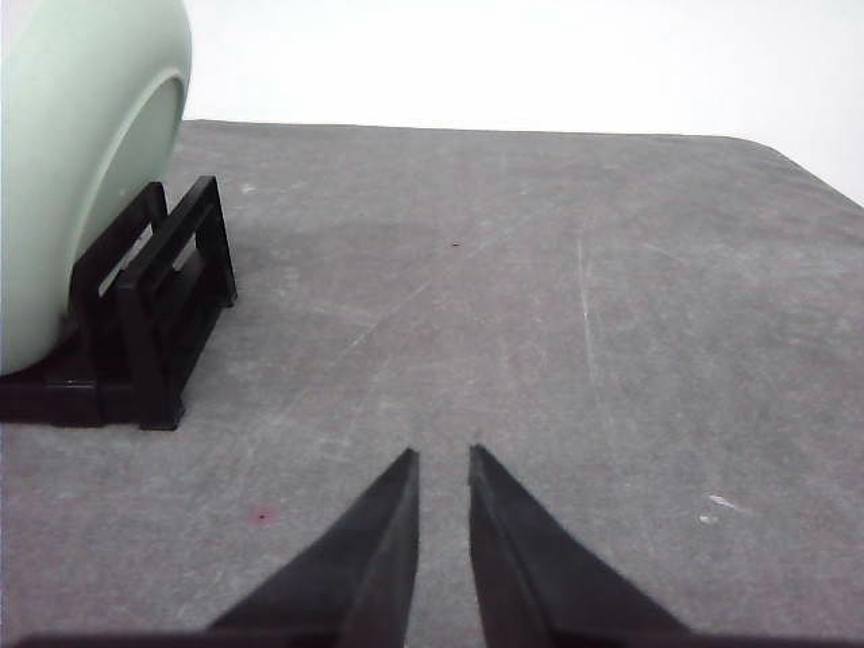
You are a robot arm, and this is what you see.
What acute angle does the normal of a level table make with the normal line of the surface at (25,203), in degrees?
Around 88 deg
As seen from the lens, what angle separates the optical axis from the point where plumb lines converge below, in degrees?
Around 56 deg
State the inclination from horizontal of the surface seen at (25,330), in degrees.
Around 61 deg
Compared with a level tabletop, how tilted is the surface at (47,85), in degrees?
Around 77 deg
